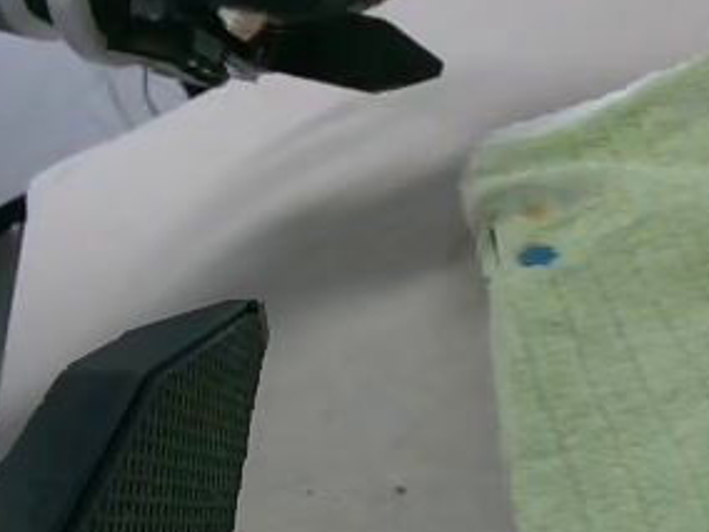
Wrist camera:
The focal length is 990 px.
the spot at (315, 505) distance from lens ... 270 millimetres
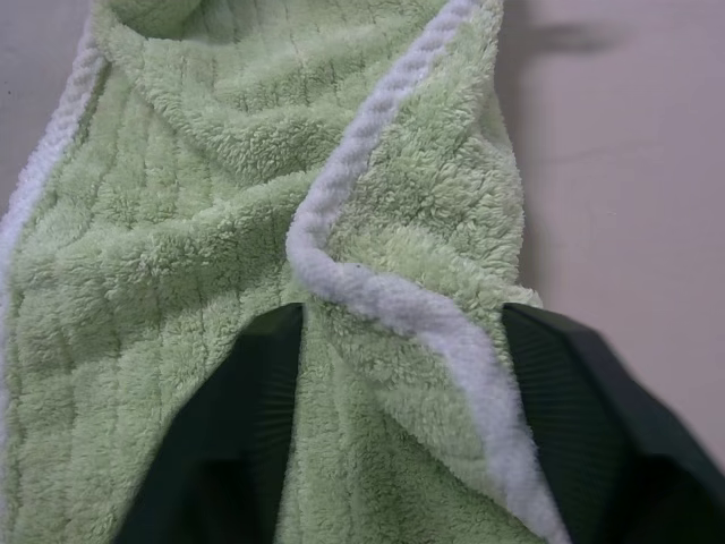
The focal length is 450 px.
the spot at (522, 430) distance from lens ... 84 millimetres
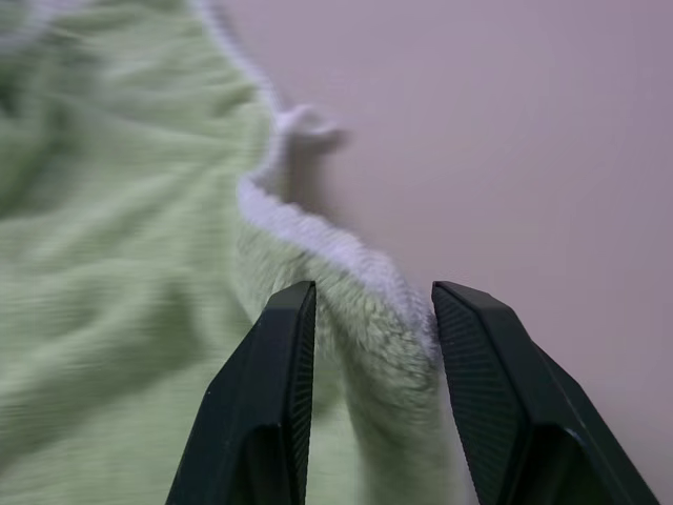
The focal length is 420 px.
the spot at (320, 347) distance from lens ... 102 millimetres
